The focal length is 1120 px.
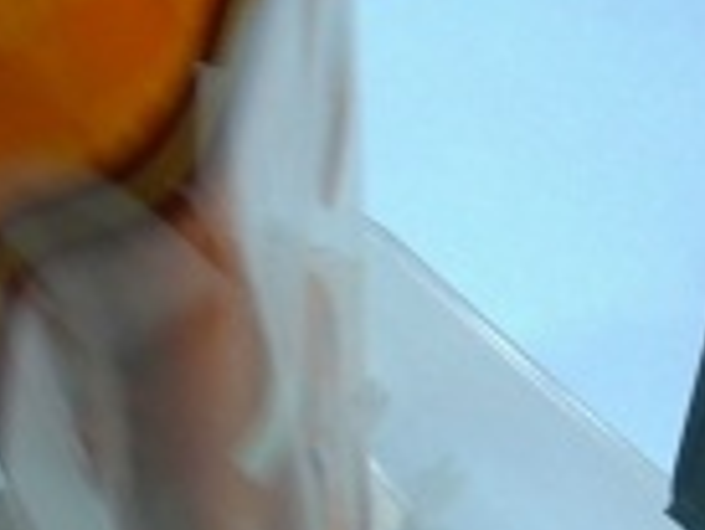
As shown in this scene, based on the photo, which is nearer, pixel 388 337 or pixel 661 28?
pixel 388 337

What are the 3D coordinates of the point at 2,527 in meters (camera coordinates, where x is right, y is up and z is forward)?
(-0.075, -0.057, 0.230)

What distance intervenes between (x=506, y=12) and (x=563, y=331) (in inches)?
6.55

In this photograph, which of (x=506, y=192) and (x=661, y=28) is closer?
(x=506, y=192)

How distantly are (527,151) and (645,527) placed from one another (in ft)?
0.597

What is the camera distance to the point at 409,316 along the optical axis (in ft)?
0.810

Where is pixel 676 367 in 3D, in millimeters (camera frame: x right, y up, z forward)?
(82, -28, 319)

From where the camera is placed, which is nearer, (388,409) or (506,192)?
(388,409)

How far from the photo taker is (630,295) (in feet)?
1.103

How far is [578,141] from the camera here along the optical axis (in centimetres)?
39.0

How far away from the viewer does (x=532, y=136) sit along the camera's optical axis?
1.267 feet

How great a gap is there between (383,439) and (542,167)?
0.141 meters

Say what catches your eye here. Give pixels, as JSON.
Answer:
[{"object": "packet", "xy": [74, 18]}]

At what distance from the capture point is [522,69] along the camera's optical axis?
416 mm

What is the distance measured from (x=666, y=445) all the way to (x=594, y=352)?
0.032 metres

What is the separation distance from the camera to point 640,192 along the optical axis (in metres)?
0.374

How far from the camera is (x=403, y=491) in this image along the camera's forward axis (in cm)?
25.9

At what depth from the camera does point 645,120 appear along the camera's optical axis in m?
0.406
